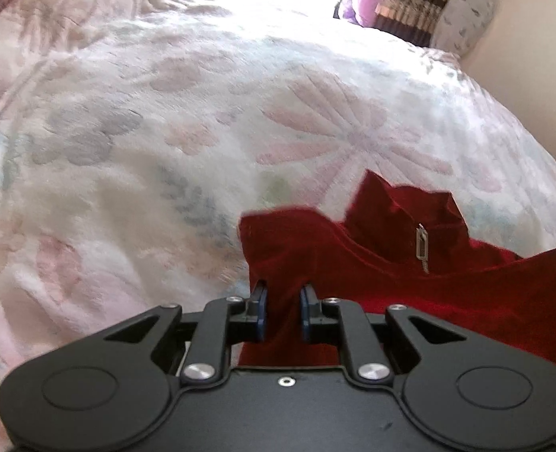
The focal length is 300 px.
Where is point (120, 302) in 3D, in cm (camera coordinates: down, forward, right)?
(6.3, 21.4, -12.8)

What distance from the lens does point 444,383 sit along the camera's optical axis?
0.05 metres

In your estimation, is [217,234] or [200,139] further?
[200,139]

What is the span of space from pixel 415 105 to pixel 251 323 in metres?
0.70

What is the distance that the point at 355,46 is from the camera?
88.1 centimetres

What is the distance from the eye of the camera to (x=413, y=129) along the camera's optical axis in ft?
1.73

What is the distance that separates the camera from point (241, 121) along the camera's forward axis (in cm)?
41.2

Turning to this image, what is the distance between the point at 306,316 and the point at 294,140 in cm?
33.8

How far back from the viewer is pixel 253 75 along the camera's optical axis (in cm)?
52.2

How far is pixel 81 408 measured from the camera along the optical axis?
0.04m

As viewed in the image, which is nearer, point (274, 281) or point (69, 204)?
point (274, 281)

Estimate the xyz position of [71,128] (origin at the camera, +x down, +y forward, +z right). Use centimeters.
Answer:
(-13.0, 32.7, -28.9)

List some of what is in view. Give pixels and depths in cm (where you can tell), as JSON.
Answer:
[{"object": "cream wall", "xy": [552, 74]}, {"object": "floral bedspread", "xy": [162, 134], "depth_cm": 35.0}]

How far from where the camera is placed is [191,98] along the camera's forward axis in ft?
1.40

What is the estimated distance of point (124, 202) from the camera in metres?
0.28

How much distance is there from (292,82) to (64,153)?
413 millimetres

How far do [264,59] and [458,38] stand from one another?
6.431 feet

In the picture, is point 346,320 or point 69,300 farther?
point 69,300
